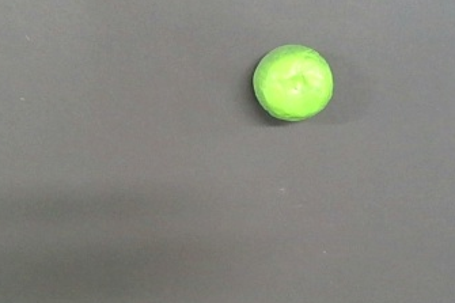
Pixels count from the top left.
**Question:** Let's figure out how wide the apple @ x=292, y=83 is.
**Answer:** Probably around 7.5 centimetres.

